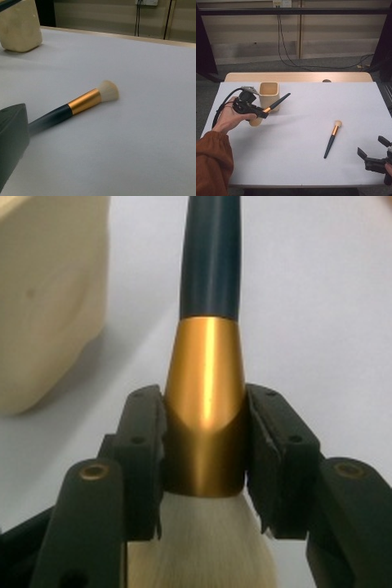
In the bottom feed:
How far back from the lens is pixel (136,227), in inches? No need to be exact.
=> 9 inches
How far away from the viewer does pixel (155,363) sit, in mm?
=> 192 millimetres
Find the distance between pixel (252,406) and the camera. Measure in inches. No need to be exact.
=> 3 inches
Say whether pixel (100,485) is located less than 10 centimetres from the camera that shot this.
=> Yes
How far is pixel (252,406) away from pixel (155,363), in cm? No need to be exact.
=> 11 centimetres
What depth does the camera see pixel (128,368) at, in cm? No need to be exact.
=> 19 centimetres
